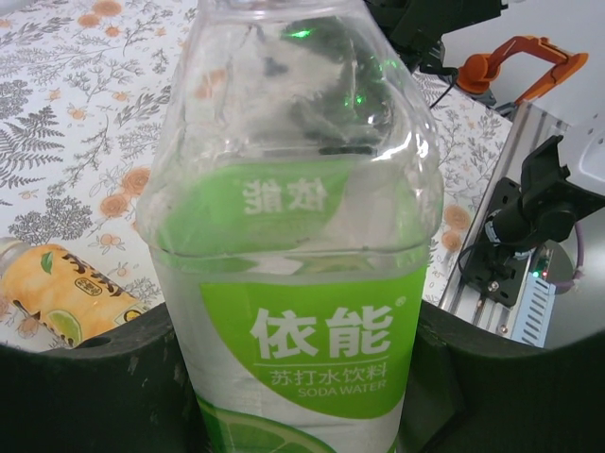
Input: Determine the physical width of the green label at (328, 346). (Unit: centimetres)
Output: 3.7 cm.
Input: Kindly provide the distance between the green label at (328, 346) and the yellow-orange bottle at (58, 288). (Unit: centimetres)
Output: 31.2 cm.
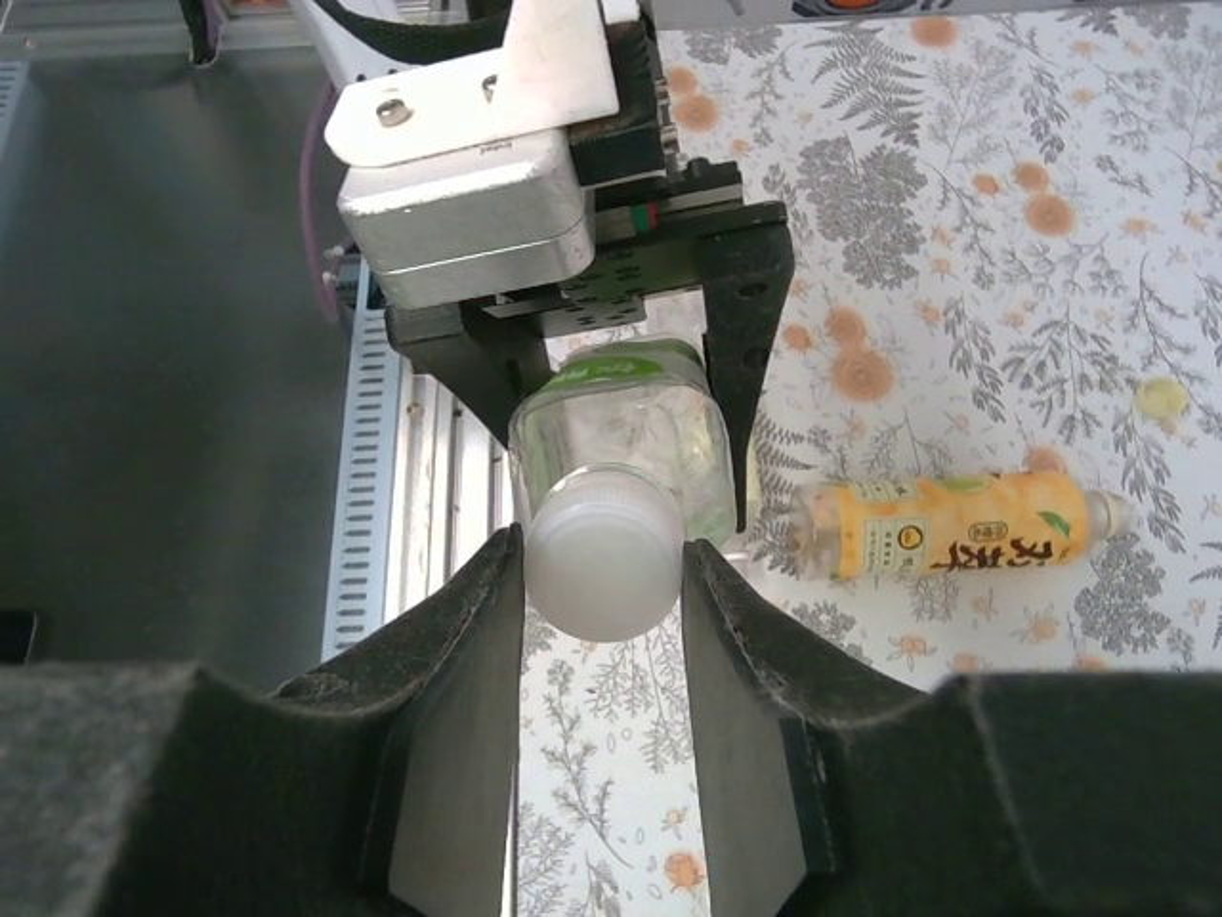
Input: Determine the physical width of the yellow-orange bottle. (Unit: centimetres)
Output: 5.6 cm.
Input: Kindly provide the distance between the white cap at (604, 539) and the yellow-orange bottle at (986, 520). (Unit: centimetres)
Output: 38.5 cm.
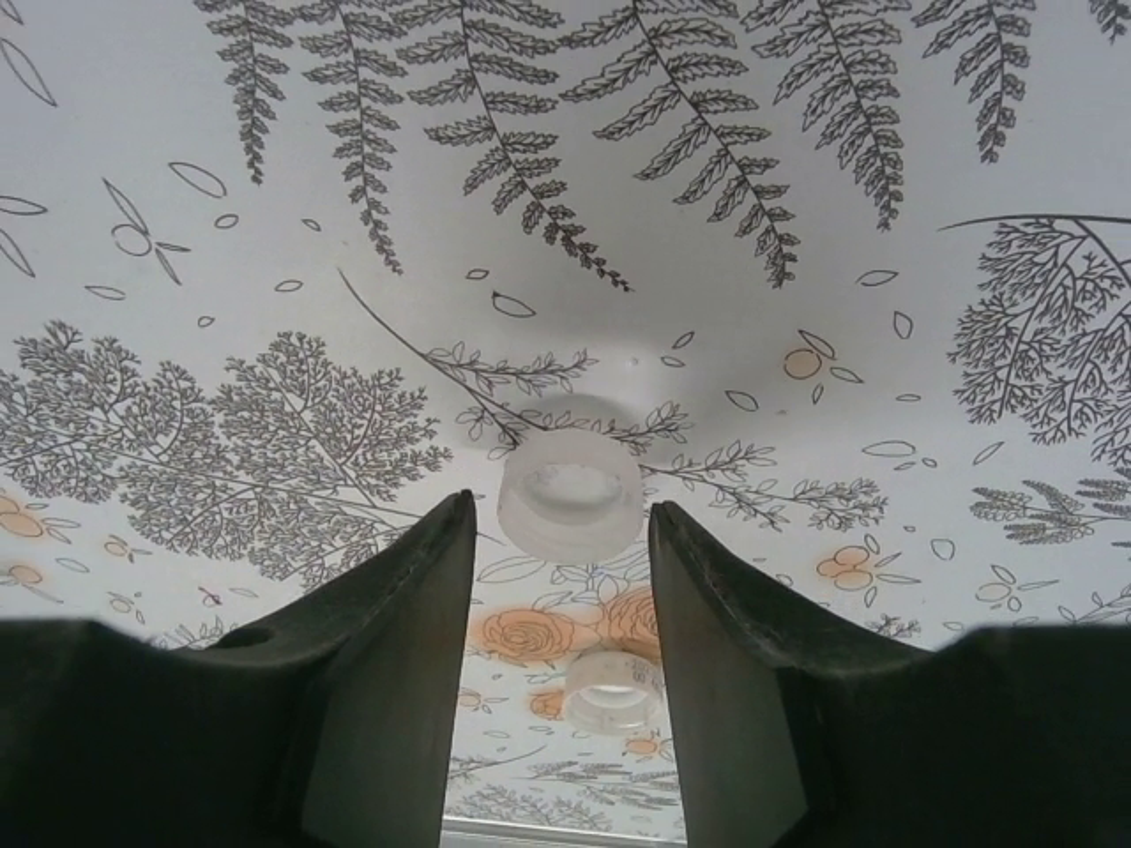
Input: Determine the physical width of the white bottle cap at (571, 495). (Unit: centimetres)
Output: 3.2 cm.
